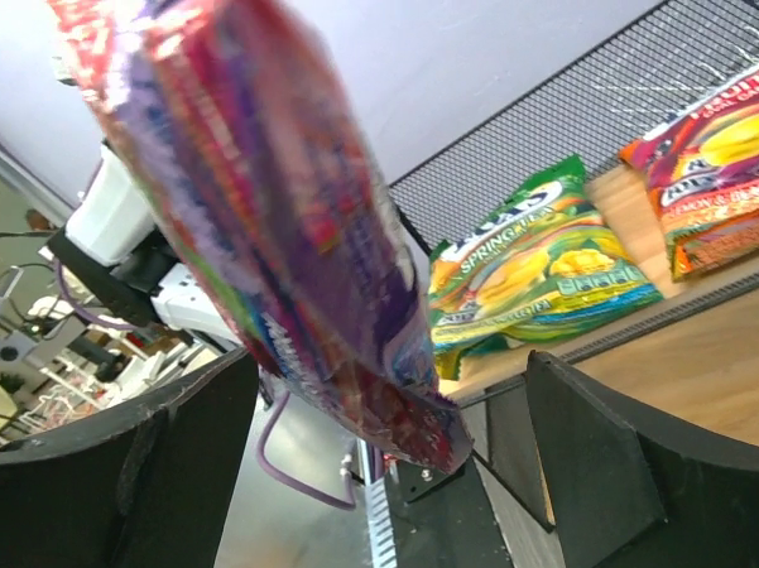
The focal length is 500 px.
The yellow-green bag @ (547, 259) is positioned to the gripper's right.
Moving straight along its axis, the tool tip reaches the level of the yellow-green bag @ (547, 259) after 11.2 cm.
